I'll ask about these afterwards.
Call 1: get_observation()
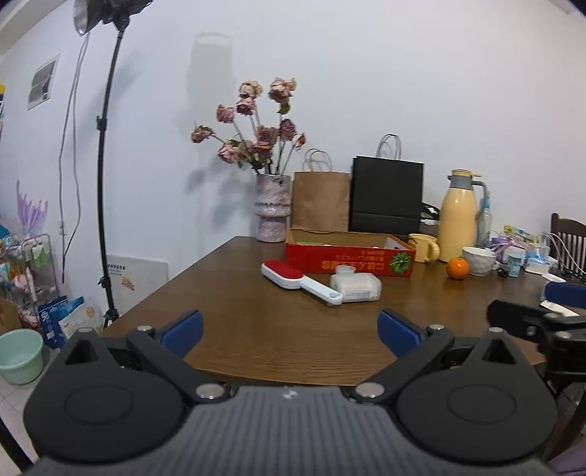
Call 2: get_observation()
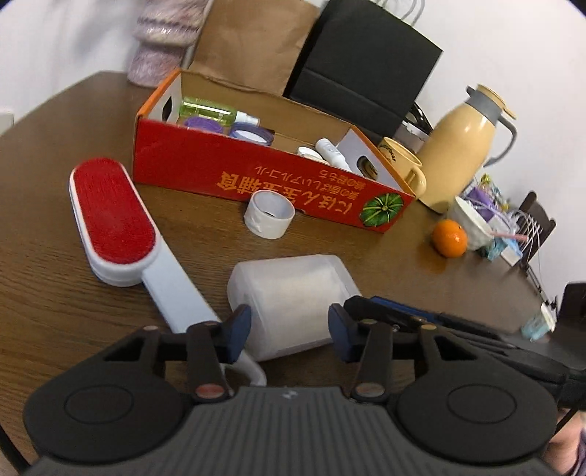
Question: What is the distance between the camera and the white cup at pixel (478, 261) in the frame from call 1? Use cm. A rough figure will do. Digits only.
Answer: 64

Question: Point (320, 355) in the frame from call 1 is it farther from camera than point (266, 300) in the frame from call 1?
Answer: No

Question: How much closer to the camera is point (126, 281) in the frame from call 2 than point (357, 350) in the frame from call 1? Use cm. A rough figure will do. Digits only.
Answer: 19

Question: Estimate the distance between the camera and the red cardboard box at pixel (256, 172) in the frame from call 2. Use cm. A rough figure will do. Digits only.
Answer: 25

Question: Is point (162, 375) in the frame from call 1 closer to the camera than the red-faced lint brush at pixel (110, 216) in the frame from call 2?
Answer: Yes

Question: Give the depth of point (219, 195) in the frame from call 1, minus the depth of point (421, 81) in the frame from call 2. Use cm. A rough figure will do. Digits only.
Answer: 61

